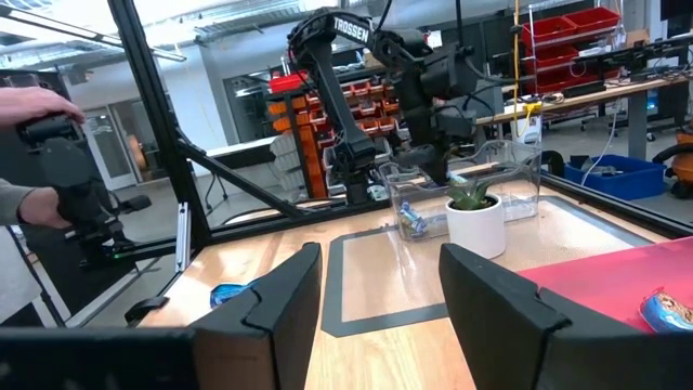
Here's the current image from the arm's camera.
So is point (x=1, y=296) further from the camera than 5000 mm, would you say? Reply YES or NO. NO.
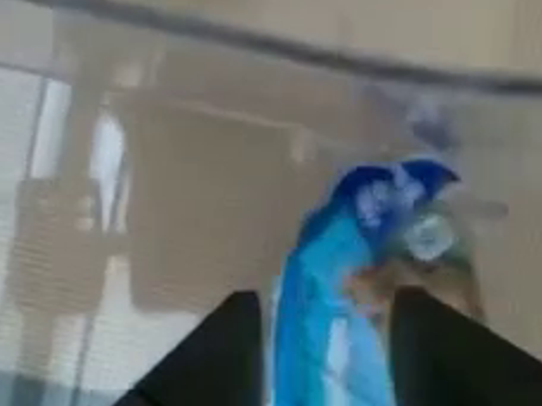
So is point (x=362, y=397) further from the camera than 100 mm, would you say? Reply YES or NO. YES.
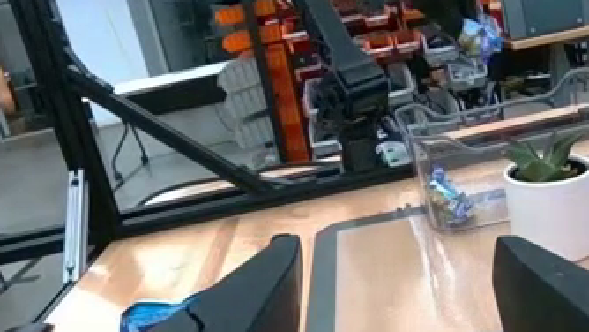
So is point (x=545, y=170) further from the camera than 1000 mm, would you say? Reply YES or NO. NO.
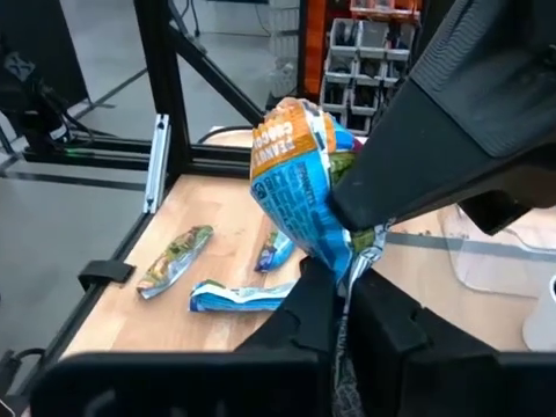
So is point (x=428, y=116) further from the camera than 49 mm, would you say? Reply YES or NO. YES.
